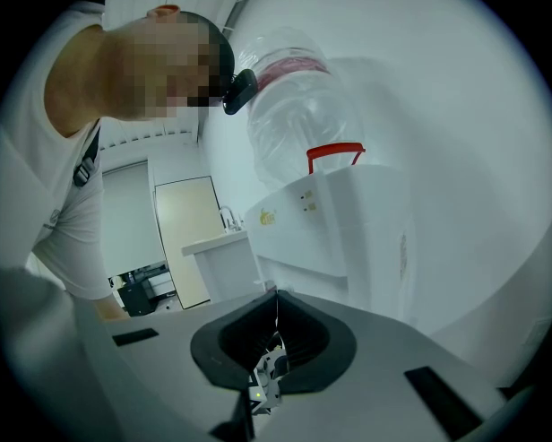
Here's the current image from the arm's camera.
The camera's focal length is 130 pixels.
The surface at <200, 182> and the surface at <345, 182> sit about two hundred twenty-five centimetres from each other.
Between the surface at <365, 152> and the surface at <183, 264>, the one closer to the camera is the surface at <365, 152>.
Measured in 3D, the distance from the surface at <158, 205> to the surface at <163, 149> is one hundred twenty-five centimetres.
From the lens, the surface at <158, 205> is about one hundred fifty-two centimetres away.
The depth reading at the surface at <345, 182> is ten centimetres.
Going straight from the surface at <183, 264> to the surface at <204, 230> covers fifty-one centimetres.
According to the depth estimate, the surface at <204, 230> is one hundred seventy-one centimetres from the camera.
